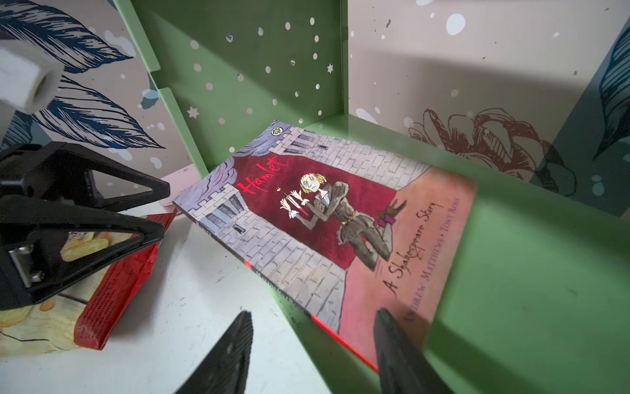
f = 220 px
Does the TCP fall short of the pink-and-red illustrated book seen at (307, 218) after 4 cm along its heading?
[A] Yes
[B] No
[A]
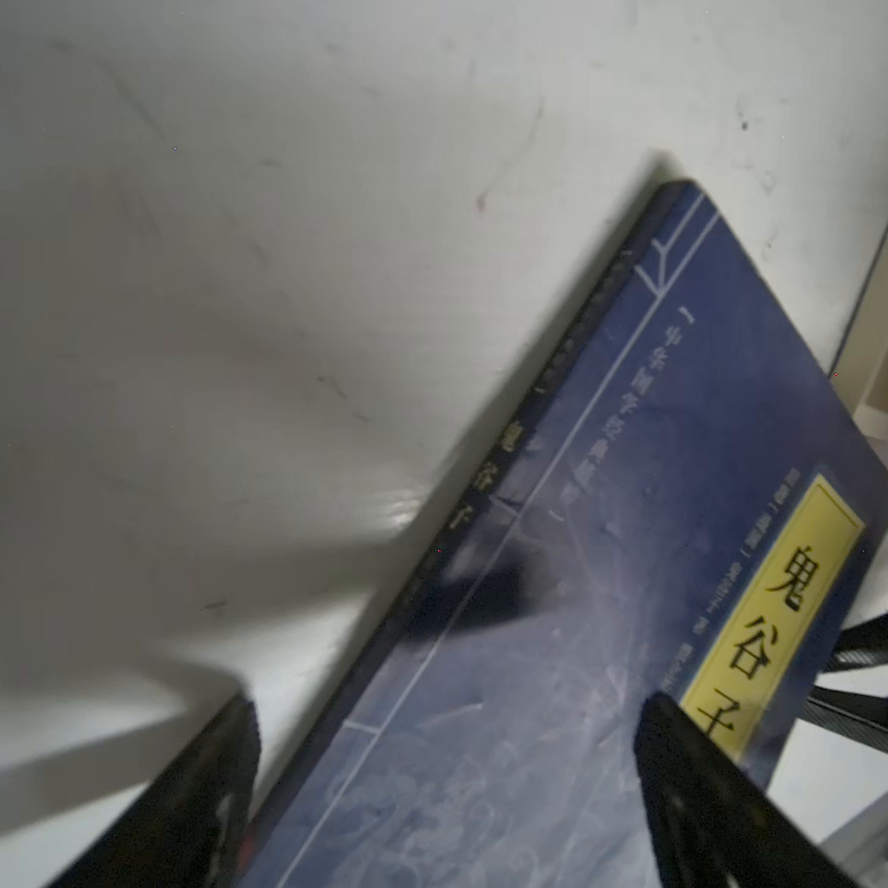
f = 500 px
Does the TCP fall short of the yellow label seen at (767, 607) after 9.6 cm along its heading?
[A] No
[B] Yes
[A]
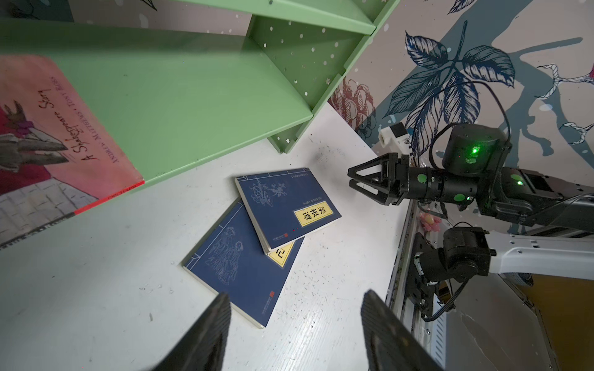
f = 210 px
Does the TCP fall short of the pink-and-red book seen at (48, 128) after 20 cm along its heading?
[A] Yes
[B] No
[B]
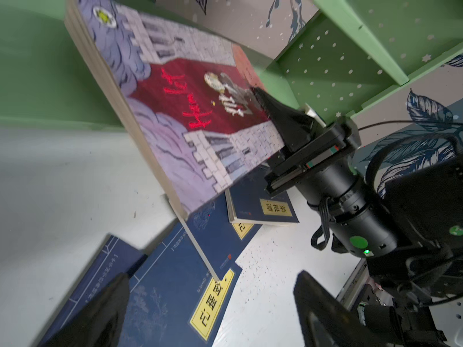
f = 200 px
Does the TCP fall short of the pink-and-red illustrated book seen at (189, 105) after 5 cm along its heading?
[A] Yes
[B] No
[A]
